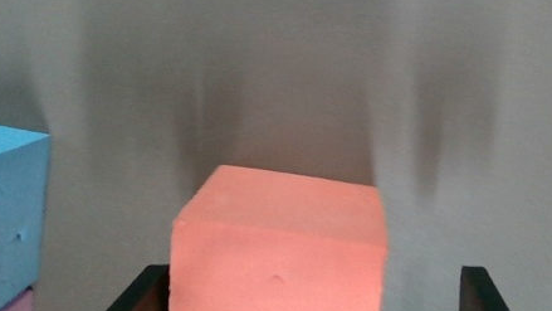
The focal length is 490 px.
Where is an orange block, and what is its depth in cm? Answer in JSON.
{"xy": [277, 254], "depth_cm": 13.2}
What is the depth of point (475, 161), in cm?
19.1
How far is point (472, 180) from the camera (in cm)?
19.3
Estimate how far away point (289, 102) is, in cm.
18.7
